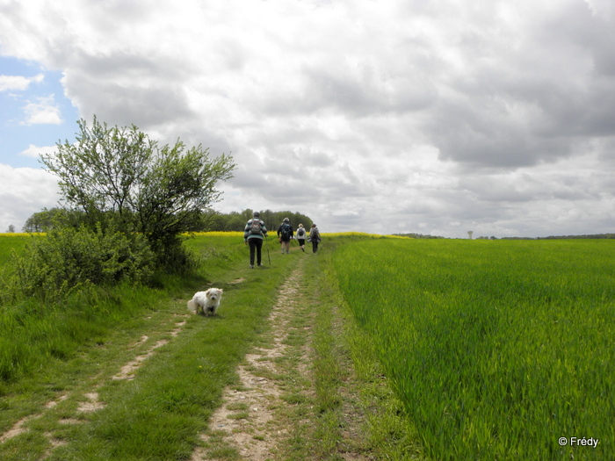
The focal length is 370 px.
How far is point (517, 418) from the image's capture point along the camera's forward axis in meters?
3.39

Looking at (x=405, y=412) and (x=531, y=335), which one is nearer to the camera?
(x=405, y=412)

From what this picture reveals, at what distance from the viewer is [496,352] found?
4.95 m

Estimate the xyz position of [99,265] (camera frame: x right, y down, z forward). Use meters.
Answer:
(-5.58, 0.94, 9.96)

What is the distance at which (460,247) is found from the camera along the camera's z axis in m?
34.8

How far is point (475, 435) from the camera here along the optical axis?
3.09 m

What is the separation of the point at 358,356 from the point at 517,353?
2.30 meters

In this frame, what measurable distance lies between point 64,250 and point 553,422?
413 inches

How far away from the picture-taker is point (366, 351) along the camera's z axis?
6.07m

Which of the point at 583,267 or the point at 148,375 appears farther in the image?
the point at 583,267

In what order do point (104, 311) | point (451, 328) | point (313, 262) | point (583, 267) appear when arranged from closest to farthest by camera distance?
point (451, 328)
point (104, 311)
point (583, 267)
point (313, 262)

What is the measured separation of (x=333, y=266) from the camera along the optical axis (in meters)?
17.7

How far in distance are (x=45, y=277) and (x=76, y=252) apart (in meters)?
0.93

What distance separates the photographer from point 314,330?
8219 millimetres

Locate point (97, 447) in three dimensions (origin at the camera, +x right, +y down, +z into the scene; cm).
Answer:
(-209, 215, 369)

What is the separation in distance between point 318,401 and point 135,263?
7937 millimetres

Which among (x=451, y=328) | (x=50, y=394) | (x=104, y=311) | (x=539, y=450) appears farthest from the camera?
(x=104, y=311)

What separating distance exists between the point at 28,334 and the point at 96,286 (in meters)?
2.78

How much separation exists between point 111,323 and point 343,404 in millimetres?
5691

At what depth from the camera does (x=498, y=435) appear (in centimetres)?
320

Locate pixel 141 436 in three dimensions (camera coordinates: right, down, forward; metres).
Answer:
(-1.69, 2.11, 3.79)

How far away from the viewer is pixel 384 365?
512 cm

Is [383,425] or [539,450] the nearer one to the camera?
[539,450]
